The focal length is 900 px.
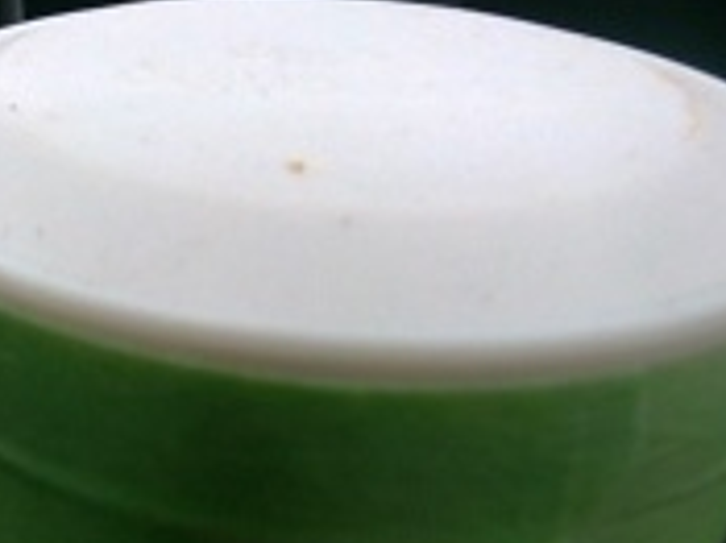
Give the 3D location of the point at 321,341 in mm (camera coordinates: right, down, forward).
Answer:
(-2, 4, 50)

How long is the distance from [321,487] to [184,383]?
0.033ft

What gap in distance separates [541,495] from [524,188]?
0.023 meters

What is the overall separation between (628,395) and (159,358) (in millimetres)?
27

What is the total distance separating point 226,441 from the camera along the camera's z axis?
5.0 centimetres

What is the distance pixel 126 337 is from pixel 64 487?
0.038 ft

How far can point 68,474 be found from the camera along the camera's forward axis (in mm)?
53

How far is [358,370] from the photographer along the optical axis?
0.164 feet

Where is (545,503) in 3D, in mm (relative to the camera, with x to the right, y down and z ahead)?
(10, 14, 56)

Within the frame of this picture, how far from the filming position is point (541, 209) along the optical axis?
66 millimetres

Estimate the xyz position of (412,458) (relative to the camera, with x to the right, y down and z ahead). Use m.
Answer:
(0.003, 0.011, 0.052)

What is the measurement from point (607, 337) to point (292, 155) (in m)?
0.027

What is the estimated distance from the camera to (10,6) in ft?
5.567

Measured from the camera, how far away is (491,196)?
6.7 cm

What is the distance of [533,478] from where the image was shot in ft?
0.180

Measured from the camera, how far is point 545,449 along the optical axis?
0.178ft

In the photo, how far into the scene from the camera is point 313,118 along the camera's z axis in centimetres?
7.4
